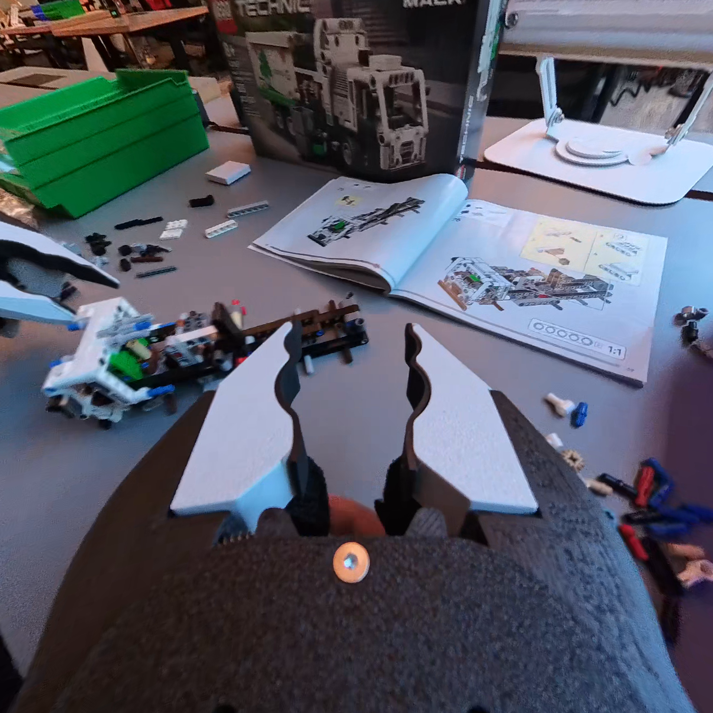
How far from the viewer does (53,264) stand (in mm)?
248

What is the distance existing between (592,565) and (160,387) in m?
0.23

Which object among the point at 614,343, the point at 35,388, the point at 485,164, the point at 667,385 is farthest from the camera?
the point at 485,164

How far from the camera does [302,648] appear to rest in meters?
0.04

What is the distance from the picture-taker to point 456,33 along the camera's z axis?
0.26 meters

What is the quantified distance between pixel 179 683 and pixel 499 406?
85mm

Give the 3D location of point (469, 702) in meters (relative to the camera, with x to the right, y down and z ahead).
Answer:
(0.014, 0.043, 0.037)

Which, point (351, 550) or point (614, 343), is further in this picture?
point (614, 343)

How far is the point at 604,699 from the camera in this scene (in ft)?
0.12

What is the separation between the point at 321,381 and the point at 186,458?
0.525 ft

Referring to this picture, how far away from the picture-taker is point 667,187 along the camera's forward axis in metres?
0.32

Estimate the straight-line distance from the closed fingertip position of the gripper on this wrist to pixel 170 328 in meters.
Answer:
0.17

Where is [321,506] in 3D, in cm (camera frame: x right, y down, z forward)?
(-2.1, 8.8, 17.6)

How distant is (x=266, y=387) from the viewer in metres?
0.09

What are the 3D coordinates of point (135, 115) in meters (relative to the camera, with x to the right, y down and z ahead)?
(-0.326, -0.356, 0.442)

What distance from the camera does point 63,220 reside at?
1.443 ft

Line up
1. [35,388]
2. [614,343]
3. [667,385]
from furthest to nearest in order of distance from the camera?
[35,388] > [614,343] > [667,385]

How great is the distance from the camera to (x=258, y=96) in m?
0.42

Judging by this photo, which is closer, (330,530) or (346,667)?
(346,667)

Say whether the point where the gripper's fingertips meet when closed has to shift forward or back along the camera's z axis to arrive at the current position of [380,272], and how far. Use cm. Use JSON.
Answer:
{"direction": "forward", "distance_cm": 10.9}

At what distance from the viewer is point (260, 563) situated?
4.9cm

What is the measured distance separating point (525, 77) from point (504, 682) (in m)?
1.46

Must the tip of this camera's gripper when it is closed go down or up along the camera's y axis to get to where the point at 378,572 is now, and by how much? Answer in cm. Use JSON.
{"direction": "down", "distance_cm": 5.0}

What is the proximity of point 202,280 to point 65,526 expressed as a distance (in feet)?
0.76

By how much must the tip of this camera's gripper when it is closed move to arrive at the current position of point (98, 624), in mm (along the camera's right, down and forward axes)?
(-39, 56, -106)

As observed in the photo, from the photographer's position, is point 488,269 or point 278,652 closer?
point 278,652

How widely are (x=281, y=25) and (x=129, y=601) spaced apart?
0.51 metres
